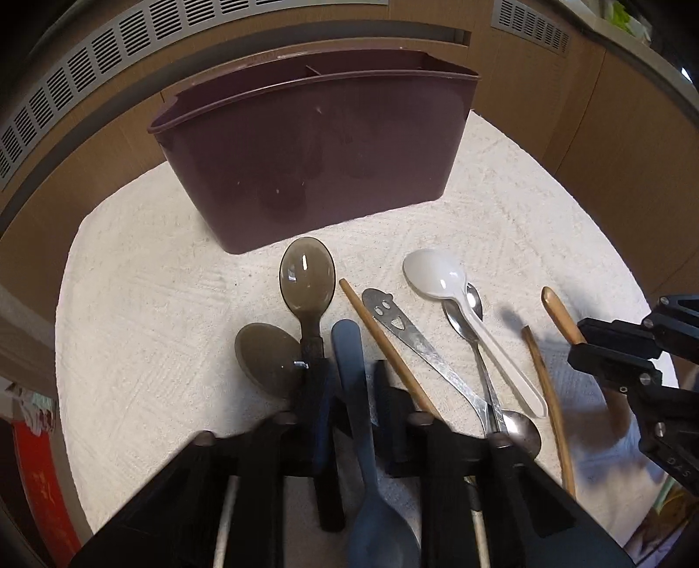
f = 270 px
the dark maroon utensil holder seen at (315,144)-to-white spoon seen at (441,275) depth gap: 1.3 in
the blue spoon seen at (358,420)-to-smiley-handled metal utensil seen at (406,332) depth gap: 1.1 in
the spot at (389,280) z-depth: 6.4 in
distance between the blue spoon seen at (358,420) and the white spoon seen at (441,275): 3.7 in
